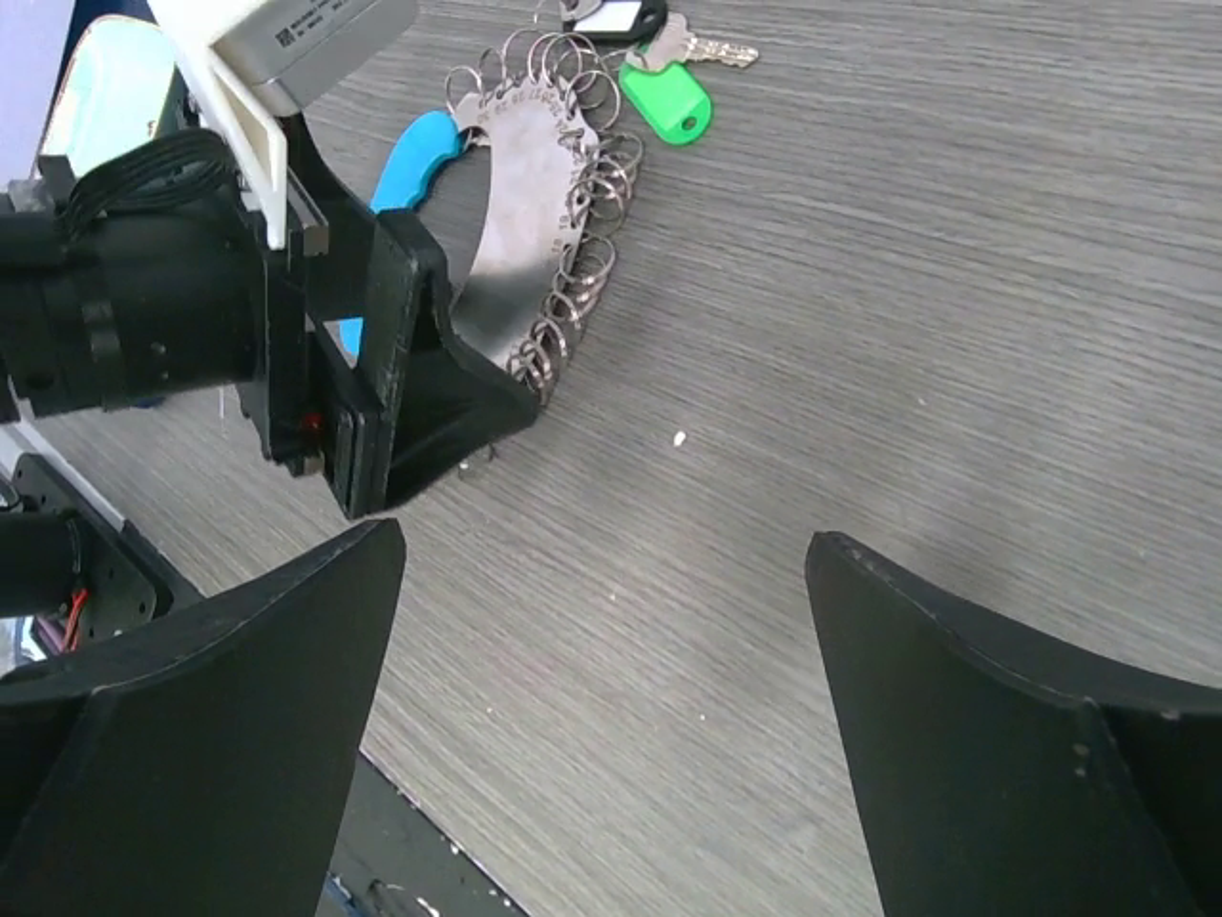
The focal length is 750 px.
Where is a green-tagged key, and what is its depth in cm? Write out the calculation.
Location: (669, 96)
Opposite edges: (644, 116), (691, 76)
Size in the image = √((691 - 644)² + (116 - 76)²) = 62 px
True size ≈ 2.2 cm
Depth = focal length · true size / size in the image = 750 · 2.2 / 62 = 26.6 cm
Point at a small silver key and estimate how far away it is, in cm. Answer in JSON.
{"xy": [673, 46], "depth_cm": 28.1}
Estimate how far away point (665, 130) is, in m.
0.276
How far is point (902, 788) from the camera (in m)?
0.102
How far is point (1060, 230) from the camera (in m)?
0.212
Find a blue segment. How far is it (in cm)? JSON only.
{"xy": [430, 142], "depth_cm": 33.2}
